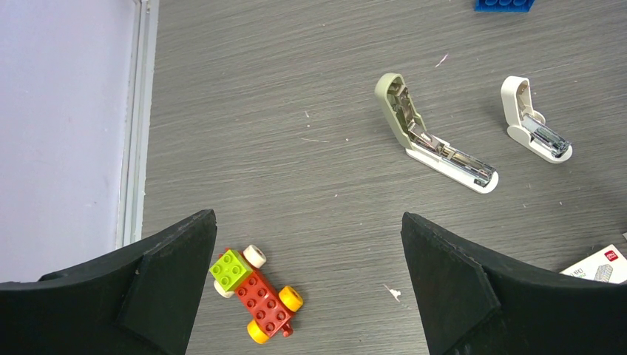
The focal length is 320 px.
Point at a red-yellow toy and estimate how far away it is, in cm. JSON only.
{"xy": [273, 306], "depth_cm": 33.4}
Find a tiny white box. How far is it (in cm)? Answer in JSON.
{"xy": [602, 268], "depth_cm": 29.3}
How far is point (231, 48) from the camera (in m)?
0.487
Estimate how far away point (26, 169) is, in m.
0.380
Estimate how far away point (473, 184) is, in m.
0.344
